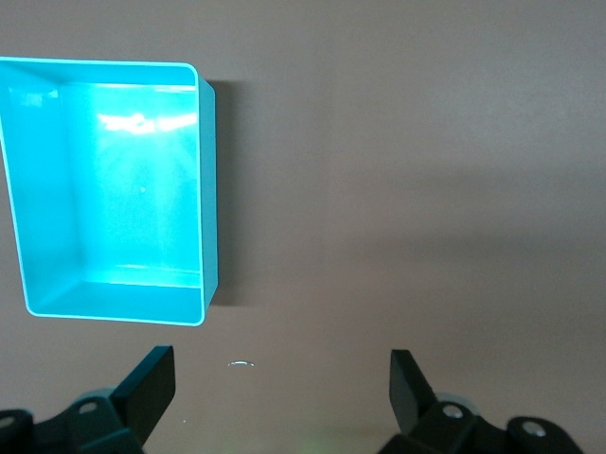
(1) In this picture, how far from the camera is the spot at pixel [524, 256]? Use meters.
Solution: About 0.546 m from the camera.
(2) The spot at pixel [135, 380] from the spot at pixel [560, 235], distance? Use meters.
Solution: I'd say 0.600 m.
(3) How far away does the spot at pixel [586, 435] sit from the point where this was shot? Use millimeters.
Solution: Looks like 614 mm.
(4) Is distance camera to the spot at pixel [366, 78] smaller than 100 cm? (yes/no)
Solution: yes
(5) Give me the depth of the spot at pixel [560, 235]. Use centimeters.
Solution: Around 53.6 cm.
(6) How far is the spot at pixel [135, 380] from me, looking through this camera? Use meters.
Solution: That's 0.120 m.
